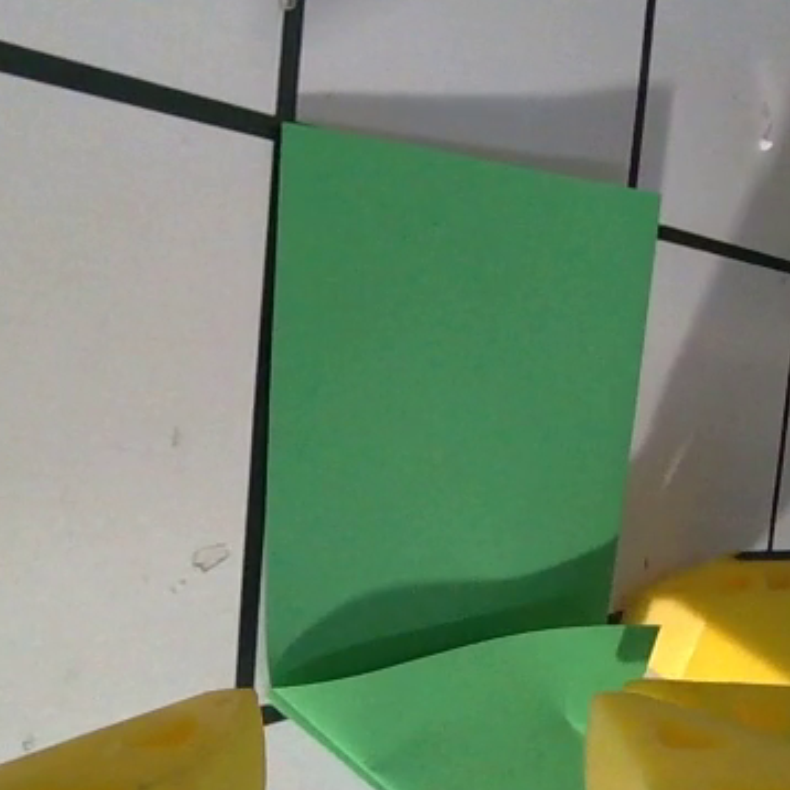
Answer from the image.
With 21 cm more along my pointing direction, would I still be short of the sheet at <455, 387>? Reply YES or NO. NO
